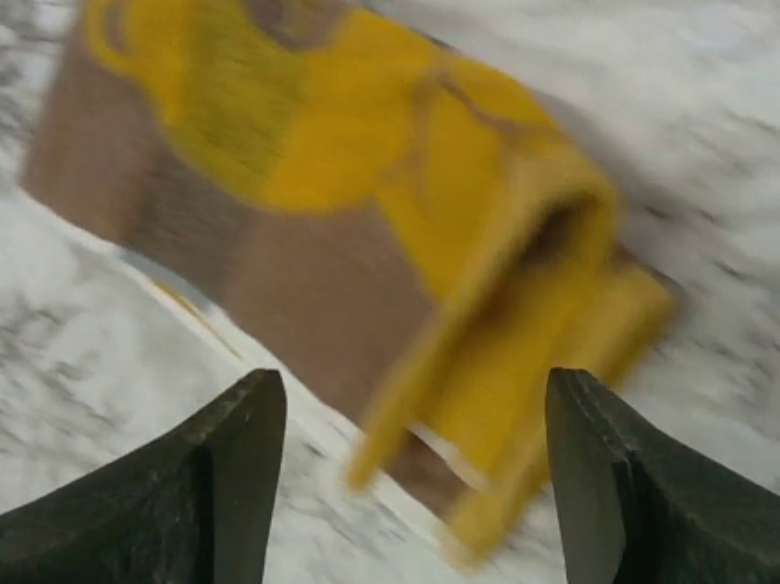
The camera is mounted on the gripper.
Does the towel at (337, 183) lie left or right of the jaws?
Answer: Left, as far as I can tell.
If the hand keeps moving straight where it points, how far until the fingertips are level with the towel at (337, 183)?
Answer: Looks like 4.5 inches.
